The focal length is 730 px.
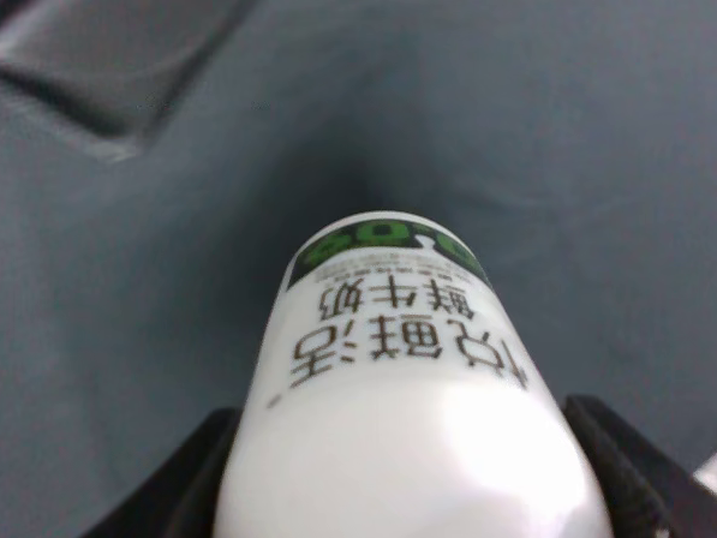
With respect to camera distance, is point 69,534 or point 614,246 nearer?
point 69,534

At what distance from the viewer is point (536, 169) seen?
1.307ft

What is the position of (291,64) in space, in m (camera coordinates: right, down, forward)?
(-0.029, -0.089, 0.319)

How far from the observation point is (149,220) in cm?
30.0

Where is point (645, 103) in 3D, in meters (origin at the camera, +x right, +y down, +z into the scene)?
(0.166, -0.095, 0.422)

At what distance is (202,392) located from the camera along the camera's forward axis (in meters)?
0.33

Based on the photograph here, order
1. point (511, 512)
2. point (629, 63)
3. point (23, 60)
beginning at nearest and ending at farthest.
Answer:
point (511, 512)
point (23, 60)
point (629, 63)

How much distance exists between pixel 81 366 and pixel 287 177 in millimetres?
117

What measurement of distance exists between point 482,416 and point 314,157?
26.2cm

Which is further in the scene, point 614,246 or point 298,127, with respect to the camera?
point 614,246

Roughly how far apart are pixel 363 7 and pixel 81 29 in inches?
4.88

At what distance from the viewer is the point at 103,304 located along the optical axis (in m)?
0.30

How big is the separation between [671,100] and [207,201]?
287 mm

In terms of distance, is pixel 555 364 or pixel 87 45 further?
pixel 555 364

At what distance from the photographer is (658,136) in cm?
43.5

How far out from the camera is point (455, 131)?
0.37 meters

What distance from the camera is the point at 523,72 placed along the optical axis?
1.252 ft

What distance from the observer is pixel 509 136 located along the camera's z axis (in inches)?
15.22

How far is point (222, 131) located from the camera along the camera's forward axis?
307 millimetres

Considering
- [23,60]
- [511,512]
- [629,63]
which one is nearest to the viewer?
[511,512]

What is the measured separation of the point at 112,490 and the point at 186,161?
0.468 ft

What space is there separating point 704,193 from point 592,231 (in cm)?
10.1

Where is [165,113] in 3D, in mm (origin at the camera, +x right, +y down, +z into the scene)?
(-77, -62, 294)
